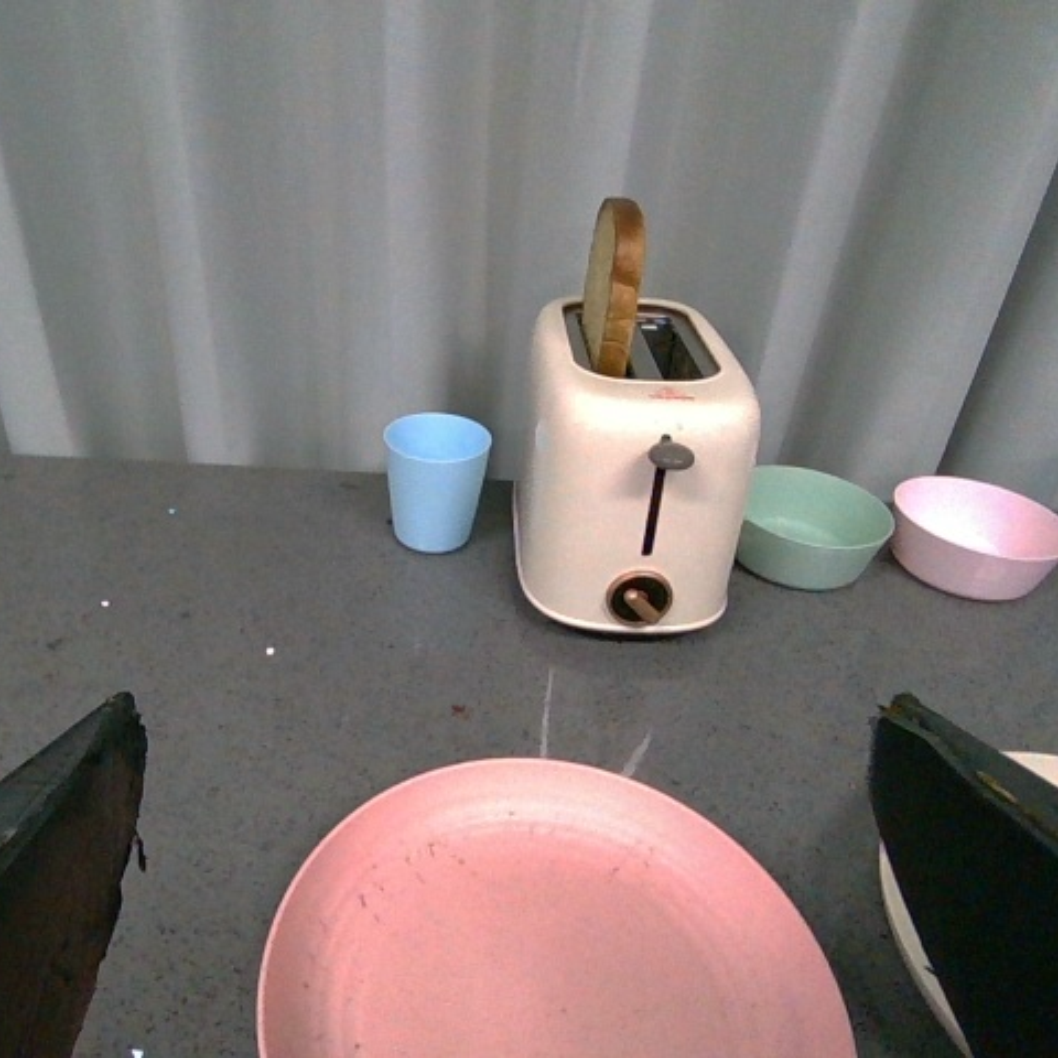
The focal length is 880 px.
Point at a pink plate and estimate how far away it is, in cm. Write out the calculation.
Pixel: (501, 909)
Edges: (278, 908), (794, 908)
Apparent span = 794 - 278 = 516 px
Actual span ~ 21.9 cm
Distance from the camera = focal length * actual span / apparent span = 880 * 21.9 / 516 = 37.3 cm
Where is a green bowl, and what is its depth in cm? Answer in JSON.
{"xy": [810, 519], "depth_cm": 71.5}
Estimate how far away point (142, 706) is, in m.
0.51
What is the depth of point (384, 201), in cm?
63.6
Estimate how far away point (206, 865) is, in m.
0.42
